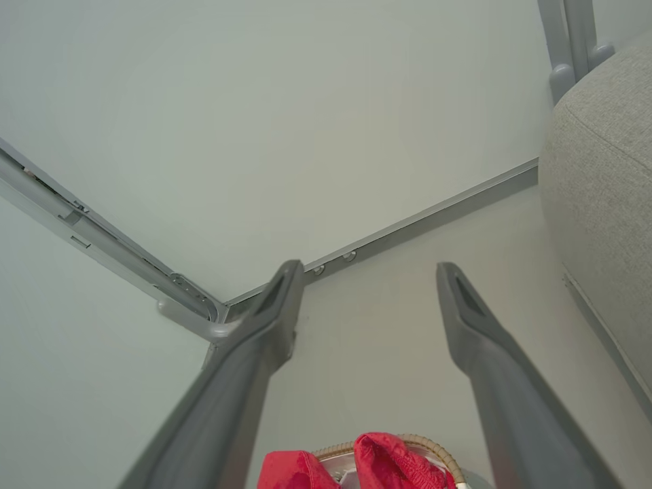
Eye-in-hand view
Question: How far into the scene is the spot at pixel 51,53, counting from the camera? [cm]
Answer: 56.2 cm.

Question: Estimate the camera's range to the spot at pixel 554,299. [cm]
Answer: 51.0 cm.

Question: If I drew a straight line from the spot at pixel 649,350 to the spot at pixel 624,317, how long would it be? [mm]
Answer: 34 mm.

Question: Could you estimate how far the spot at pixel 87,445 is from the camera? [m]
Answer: 0.571 m.

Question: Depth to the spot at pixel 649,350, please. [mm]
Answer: 245 mm.

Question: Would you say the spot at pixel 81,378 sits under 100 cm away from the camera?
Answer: Yes.

